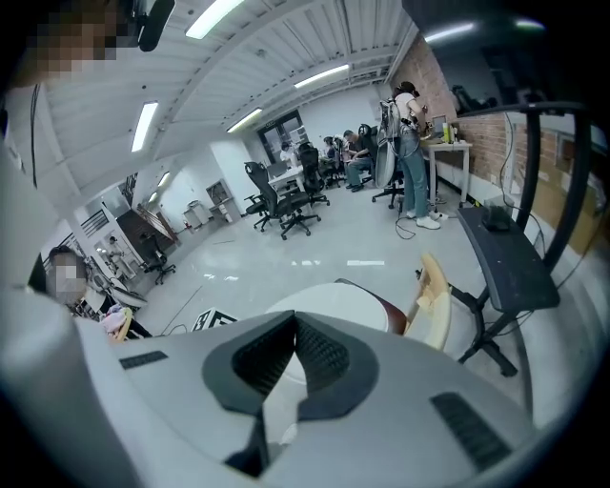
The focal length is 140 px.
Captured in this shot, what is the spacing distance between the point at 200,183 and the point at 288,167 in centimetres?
284.1

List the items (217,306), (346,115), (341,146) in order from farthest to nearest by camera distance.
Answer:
1. (346,115)
2. (341,146)
3. (217,306)

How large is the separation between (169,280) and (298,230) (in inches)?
113.20

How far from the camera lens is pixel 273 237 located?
7.107 ft

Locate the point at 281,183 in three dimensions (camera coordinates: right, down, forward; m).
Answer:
(-0.267, -0.956, 2.174)

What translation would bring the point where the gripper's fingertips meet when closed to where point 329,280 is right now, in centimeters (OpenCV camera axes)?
(25.8, 24.9, 103.9)

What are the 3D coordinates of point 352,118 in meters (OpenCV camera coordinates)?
(1.591, -3.717, 3.337)

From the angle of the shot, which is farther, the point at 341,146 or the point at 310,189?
the point at 341,146

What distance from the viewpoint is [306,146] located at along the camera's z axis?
6.428ft

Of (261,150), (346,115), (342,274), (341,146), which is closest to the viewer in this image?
(342,274)

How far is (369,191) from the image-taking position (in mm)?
2408

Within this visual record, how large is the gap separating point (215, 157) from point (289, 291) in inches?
156.01

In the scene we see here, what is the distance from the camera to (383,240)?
1.28 metres

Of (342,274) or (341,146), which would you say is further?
(341,146)

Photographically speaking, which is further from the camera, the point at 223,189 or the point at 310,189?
the point at 223,189

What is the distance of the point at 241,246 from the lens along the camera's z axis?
2345 mm

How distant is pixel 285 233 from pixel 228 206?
105.38 inches

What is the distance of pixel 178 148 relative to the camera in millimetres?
2789

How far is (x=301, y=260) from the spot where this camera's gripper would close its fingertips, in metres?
1.39

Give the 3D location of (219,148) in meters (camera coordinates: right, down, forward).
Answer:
(-2.162, -2.630, 3.247)

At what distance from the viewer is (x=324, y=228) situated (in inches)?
73.49

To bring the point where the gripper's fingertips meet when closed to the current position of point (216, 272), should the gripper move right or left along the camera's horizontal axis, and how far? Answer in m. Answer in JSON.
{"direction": "left", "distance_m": 1.187}

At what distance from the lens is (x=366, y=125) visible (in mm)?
1443

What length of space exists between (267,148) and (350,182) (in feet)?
11.78

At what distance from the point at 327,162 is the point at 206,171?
3.32m

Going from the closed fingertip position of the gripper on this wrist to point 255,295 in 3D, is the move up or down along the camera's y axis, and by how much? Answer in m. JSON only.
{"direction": "down", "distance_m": 0.439}

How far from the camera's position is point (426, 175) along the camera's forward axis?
0.98 meters
